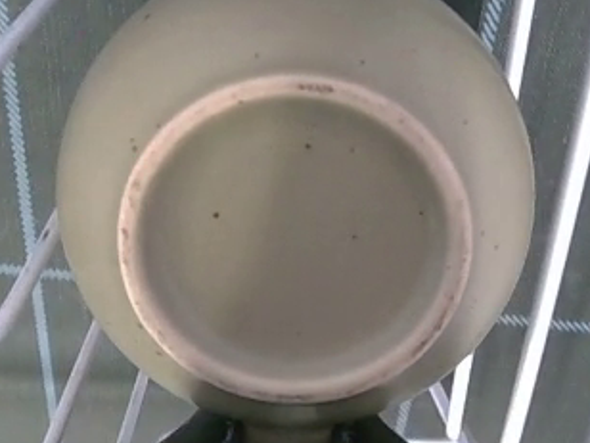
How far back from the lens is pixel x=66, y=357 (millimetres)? Maybe 212 millimetres.
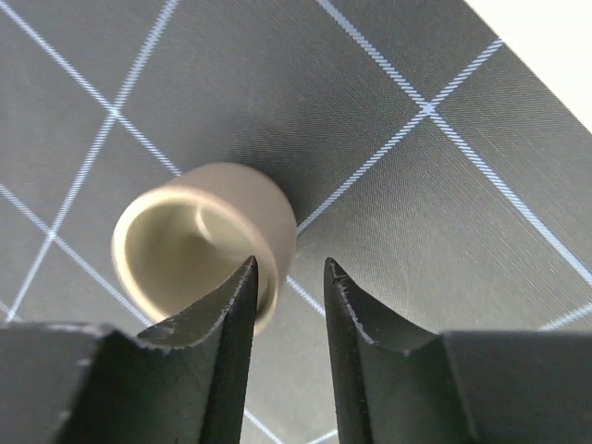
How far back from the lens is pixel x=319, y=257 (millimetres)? Maybe 181 millimetres.
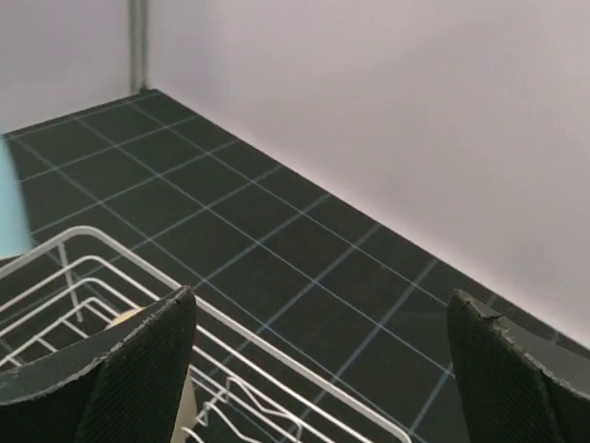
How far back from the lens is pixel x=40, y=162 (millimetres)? Maybe 768 millimetres.
